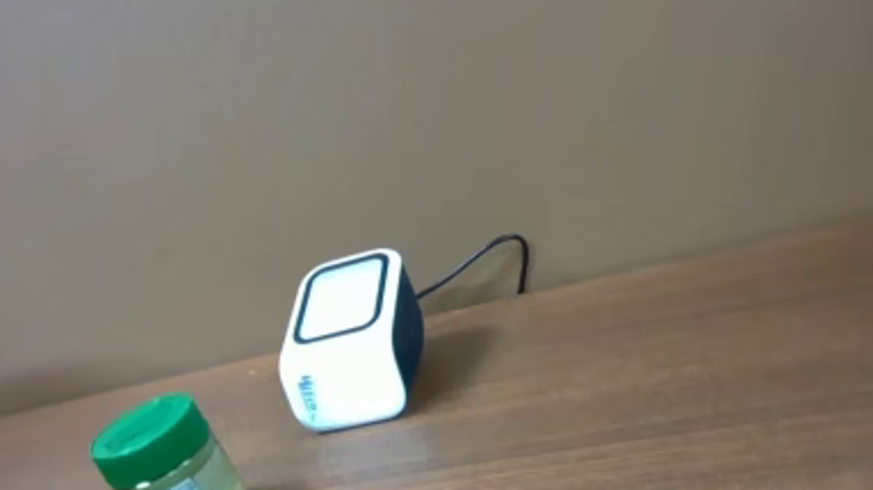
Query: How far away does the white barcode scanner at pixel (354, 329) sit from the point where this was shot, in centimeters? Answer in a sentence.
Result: Measured from the camera, the white barcode scanner at pixel (354, 329) is 52.3 cm away.
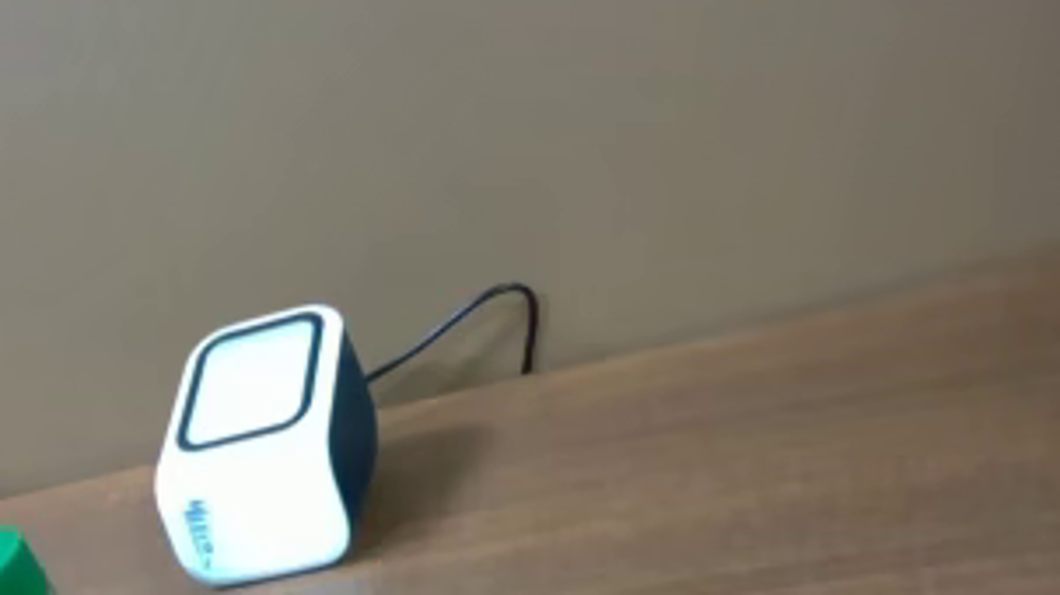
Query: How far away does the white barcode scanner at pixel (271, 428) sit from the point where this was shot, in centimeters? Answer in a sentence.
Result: Measured from the camera, the white barcode scanner at pixel (271, 428) is 52.3 cm away.
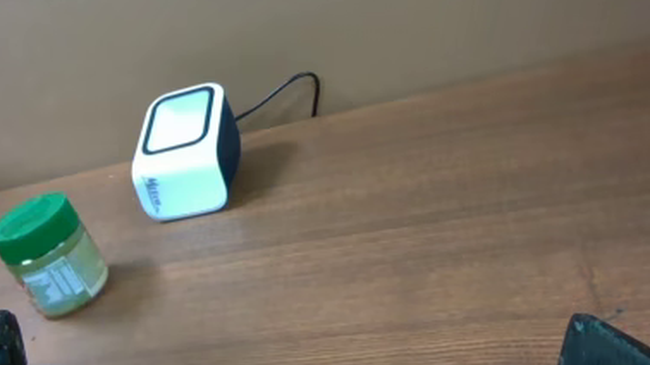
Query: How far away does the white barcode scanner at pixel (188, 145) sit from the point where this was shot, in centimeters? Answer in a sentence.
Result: Measured from the camera, the white barcode scanner at pixel (188, 145) is 52.1 cm away.
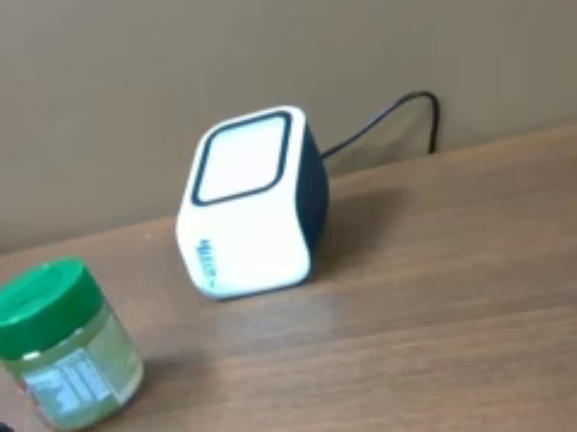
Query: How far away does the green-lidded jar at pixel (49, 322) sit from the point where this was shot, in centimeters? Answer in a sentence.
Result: Measured from the camera, the green-lidded jar at pixel (49, 322) is 42.5 cm away.
